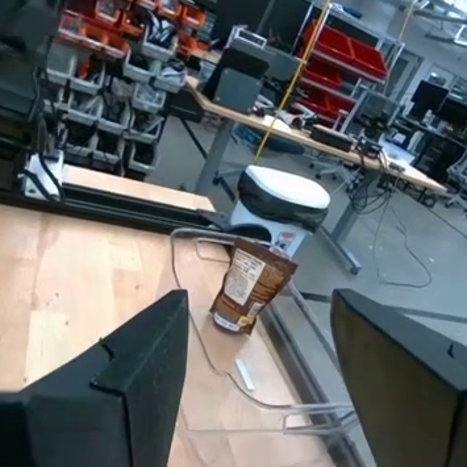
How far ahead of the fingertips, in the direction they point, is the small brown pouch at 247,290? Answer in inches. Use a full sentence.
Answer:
Only counting the approach direction, the small brown pouch at 247,290 is forward of the fingertip plane by 14.1 in.
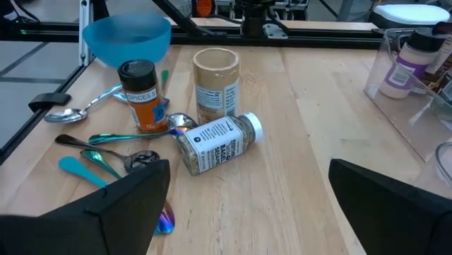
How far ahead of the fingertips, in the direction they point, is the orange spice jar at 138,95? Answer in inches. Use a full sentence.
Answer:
Only counting the approach direction, the orange spice jar at 138,95 is forward of the fingertip plane by 7.1 in.
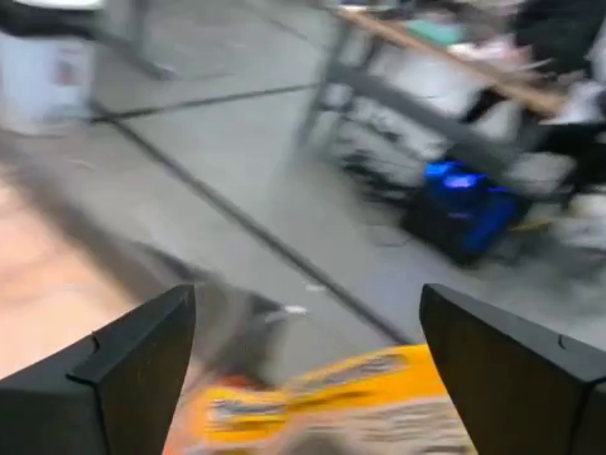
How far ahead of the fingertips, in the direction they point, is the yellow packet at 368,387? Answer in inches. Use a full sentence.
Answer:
Only counting the approach direction, the yellow packet at 368,387 is forward of the fingertip plane by 0.8 in.
